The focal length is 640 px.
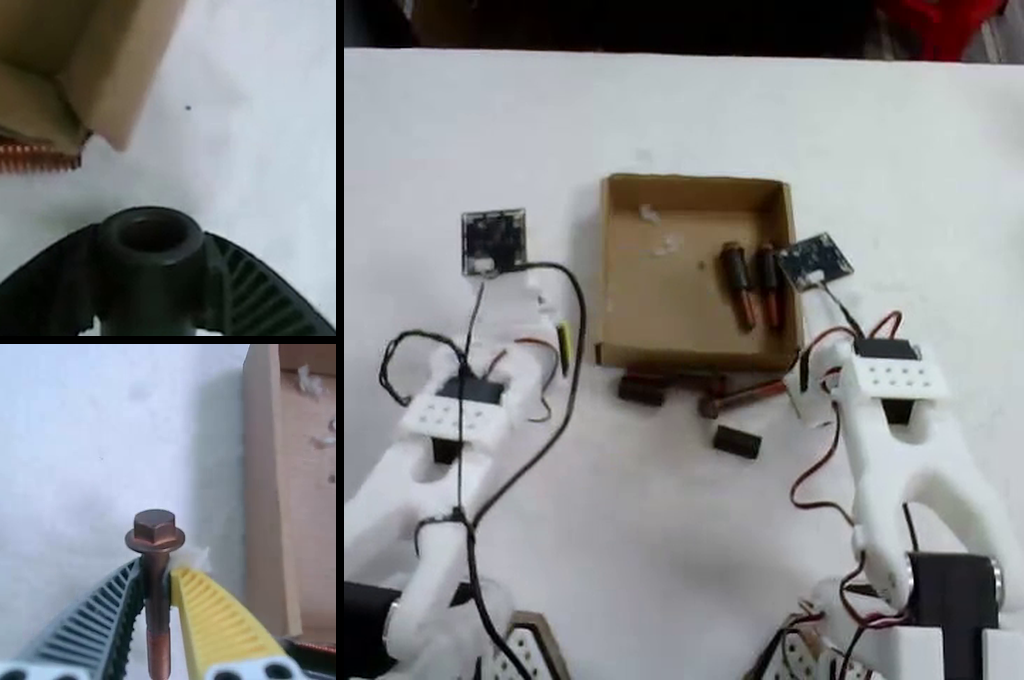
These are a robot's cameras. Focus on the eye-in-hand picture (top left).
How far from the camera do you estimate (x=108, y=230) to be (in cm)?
11.9

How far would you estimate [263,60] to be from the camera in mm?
135

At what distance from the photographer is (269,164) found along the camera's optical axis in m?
0.14

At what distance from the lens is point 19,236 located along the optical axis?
0.14 metres

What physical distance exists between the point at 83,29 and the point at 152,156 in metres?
0.03

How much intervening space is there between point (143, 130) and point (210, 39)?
23mm

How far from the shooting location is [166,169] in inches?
5.41

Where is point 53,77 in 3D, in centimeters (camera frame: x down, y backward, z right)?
(-1.8, -12.9, -2.3)

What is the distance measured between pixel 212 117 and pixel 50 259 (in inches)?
1.78

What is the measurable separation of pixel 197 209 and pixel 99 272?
0.100 feet

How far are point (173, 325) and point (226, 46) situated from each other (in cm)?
5.7

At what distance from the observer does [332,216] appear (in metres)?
0.14

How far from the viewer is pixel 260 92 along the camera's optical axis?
136 mm

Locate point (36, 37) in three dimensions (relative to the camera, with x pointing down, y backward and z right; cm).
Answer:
(-2.6, -12.7, -2.6)

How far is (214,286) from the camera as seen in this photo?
117mm

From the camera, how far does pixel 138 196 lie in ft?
0.45

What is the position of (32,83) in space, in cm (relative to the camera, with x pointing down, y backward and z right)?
(-1.6, -12.3, -2.6)

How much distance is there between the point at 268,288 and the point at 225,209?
0.105 ft
